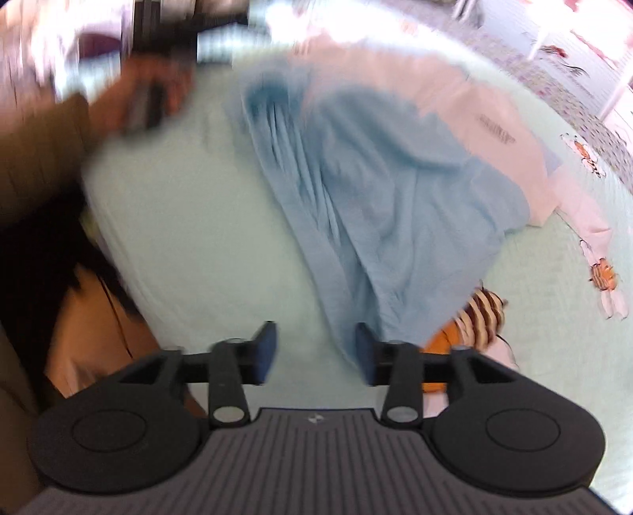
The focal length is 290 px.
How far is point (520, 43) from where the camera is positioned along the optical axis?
1.404 m

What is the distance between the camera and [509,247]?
262mm

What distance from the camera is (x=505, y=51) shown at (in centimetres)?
91.1

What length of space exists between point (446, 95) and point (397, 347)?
40.5cm

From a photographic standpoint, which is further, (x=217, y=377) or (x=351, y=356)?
(x=351, y=356)

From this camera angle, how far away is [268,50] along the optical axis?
1.153ft

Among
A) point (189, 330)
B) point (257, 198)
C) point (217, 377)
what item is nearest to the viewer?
point (217, 377)

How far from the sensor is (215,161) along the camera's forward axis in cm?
23.0

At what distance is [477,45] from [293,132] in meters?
1.018

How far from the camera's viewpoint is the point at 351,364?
0.574ft

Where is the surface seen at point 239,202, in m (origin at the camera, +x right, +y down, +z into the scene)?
(-0.059, -0.042, 0.215)

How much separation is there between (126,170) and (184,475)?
0.839 feet

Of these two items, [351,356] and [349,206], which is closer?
[351,356]

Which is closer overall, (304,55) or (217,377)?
(217,377)

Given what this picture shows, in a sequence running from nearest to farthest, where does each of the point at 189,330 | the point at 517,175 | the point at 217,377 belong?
the point at 217,377 → the point at 189,330 → the point at 517,175

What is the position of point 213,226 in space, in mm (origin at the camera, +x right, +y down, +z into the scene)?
(-75, -23, 202)

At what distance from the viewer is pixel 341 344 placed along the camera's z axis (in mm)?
176

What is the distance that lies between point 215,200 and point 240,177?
3.0 cm

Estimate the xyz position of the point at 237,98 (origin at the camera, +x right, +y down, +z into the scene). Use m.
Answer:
(-0.087, -0.172, 0.277)

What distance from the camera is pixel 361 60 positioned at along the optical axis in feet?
1.250

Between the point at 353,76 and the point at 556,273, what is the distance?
0.367 metres

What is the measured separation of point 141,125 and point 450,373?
1.004 feet

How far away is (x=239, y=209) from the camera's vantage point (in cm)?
21.2
